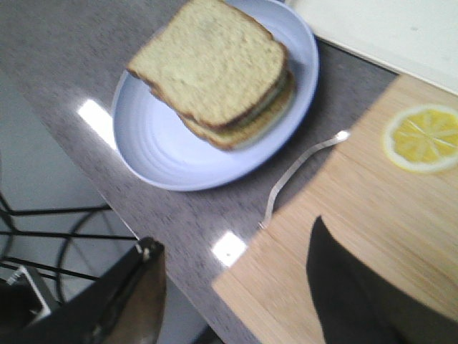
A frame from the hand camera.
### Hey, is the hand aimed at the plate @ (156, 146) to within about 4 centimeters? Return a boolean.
false

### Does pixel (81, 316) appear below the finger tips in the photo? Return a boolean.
True.

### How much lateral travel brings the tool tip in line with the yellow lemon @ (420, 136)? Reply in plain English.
Centering the tool tip on the yellow lemon @ (420, 136) calls for a sideways translation of 14.0 centimeters right.

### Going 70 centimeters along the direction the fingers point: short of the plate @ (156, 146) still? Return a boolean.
false

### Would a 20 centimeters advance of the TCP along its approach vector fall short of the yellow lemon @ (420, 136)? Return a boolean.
false

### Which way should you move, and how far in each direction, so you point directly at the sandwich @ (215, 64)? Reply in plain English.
The sideways and vertical offset from the gripper's axis to the sandwich @ (215, 64) is 1.5 centimeters left and 4.2 centimeters up.

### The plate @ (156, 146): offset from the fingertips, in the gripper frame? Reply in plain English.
Using the gripper's own axes, the move from the fingertips to the plate @ (156, 146) is 8.2 centimeters left, 4.7 centimeters down and 27.0 centimeters forward.

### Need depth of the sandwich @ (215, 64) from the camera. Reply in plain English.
The distance between the camera and the sandwich @ (215, 64) comes out to 32.1 centimeters.

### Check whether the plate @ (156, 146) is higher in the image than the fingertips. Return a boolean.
True.

